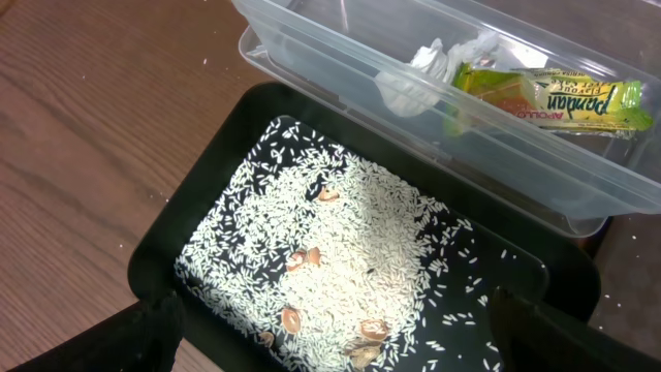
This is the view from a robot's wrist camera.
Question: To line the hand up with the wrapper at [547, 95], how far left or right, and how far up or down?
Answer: It needs 0.161 metres to the right and 0.024 metres up.

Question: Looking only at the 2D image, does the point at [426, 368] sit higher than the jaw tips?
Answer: No.

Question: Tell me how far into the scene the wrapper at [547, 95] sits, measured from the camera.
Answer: It's about 0.249 metres away.

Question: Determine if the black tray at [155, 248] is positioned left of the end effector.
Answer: Yes

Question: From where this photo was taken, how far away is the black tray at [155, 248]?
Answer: The depth is 0.252 metres.

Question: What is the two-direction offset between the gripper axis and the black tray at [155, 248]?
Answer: To line the gripper up with the black tray at [155, 248] in its own frame, it should move 0.134 metres to the left and 0.081 metres down.

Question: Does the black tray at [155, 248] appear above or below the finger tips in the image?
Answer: The black tray at [155, 248] appears above the finger tips in the image.

